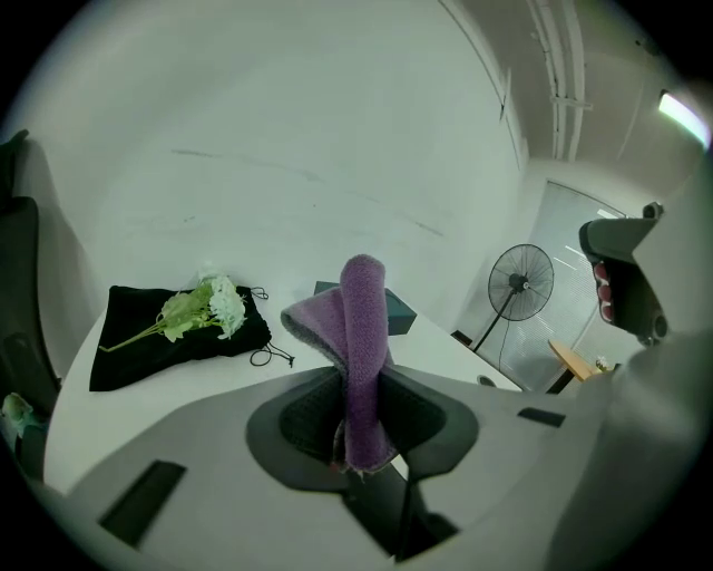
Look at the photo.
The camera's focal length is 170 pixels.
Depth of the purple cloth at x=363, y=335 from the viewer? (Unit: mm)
99 millimeters
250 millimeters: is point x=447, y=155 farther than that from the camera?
Yes
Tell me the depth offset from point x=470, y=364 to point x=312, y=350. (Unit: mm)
-96 millimeters
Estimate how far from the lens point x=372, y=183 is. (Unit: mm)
447 millimeters
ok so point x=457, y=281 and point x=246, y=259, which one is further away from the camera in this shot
Point x=457, y=281
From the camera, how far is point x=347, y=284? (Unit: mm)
106 millimeters
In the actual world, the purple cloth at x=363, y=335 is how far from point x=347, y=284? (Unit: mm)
33 millimeters
